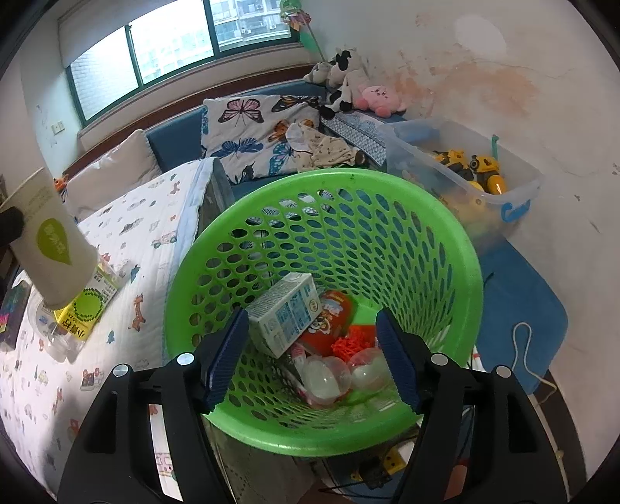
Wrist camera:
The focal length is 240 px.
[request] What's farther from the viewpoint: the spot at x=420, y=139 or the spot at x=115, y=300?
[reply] spot at x=420, y=139
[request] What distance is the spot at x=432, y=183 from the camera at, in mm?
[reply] 507
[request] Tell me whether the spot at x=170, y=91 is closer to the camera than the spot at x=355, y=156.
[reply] no
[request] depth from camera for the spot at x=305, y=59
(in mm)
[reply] 1450
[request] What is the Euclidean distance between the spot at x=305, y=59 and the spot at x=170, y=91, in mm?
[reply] 1075
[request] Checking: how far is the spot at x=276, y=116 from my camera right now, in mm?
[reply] 983
